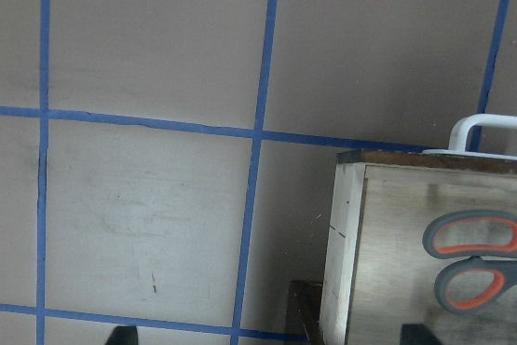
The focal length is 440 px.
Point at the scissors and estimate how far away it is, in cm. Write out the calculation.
Position in the image: (508, 274)
Endpoints: (469, 210), (491, 302)
Size in the image = sqrt((491 - 469)^2 + (302 - 210)^2) = 95 px
Actual size ≈ 8.4 cm
Distance from the camera = focal length * actual size / size in the image = 440 * 8.4 / 95 = 38.9 cm
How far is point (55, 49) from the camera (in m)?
0.471
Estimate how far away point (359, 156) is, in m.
0.308
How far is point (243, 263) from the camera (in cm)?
51.2
